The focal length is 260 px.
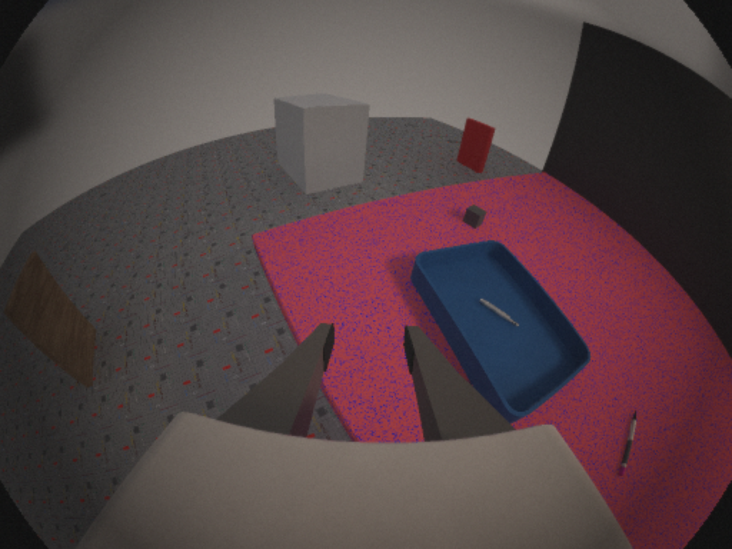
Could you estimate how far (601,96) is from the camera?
423mm

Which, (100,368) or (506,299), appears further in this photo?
(100,368)

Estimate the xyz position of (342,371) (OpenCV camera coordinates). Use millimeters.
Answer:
(-20, 83, 215)

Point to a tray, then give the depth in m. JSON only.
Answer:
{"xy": [499, 342], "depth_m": 0.240}

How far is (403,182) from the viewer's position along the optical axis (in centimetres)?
237.3

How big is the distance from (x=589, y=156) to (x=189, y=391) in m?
1.758

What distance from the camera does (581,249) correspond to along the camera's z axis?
1.295 feet

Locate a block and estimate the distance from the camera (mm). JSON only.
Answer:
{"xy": [473, 216], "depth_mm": 381}

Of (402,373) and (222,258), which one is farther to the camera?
(222,258)

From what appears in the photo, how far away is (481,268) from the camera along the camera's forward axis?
1.048ft

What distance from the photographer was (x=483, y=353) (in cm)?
23.0

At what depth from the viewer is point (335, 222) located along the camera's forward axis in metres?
0.368

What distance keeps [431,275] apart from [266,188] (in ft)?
7.233

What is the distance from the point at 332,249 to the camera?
1.067 ft

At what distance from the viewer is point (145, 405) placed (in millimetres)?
772

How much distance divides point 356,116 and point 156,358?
2.089 metres

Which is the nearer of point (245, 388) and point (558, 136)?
point (558, 136)

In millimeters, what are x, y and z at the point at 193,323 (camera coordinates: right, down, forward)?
(-881, 252, 1119)

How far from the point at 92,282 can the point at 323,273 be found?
2.194 meters

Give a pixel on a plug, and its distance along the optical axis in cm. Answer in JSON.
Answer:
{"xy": [496, 310], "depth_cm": 26.2}
